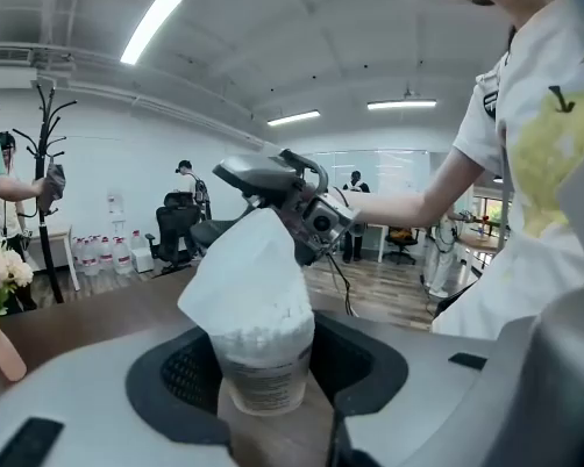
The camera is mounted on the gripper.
Operator: Is the spot at x=149, y=93 set back farther from the camera than the spot at x=190, y=151? Reply YES or NO.
Robot: NO
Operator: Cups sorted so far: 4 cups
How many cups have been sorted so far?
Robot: So far, 4 cups have been sorted.
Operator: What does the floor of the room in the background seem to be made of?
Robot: Wood or wood-look planks
Operator: The spot at x=284, y=107 is how far from the camera, in m? Leave out the unit.
Robot: 3.9
Operator: Which of the spot at x=314, y=150 and the spot near x=264, y=378 is at the front, depth-wise?
Robot: spot near x=264, y=378
Operator: Distance from the spot at x=291, y=64 to the spot near x=264, y=378, in m? Leave out the unit.
Robot: 3.9
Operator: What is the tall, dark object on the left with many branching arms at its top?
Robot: It is a coat rack.
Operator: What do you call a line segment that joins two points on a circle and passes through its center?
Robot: It is called a diameter.
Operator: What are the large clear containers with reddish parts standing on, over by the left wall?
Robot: The floor
